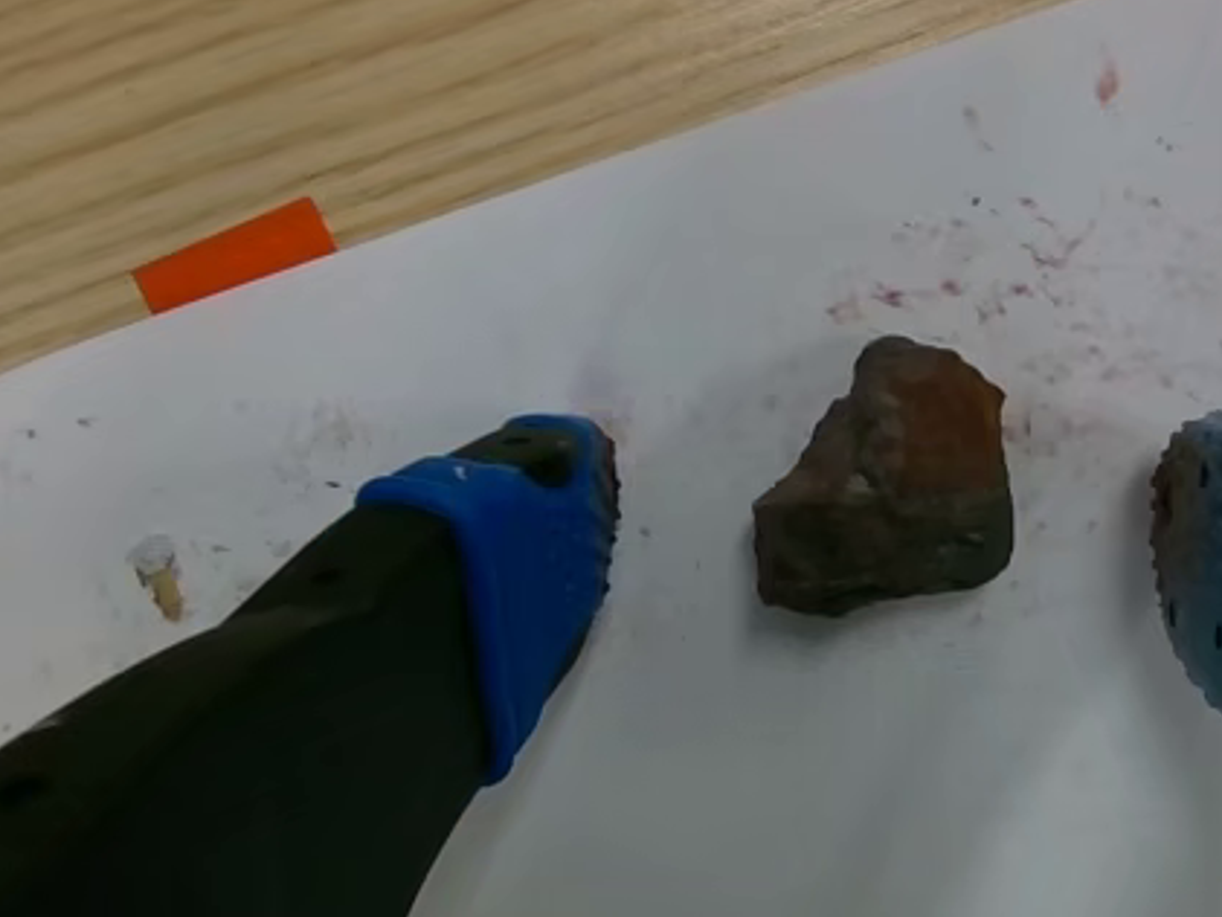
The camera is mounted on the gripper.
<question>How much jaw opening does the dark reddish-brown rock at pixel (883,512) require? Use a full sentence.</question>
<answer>The physical width of the dark reddish-brown rock at pixel (883,512) comes out to 0.022 m.</answer>
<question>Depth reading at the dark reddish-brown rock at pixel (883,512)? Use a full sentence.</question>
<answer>Seen from the camera, the dark reddish-brown rock at pixel (883,512) lies at a depth of 0.106 m.</answer>
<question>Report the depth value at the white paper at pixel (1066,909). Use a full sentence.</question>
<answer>The range from the camera to the white paper at pixel (1066,909) is 0.129 m.</answer>
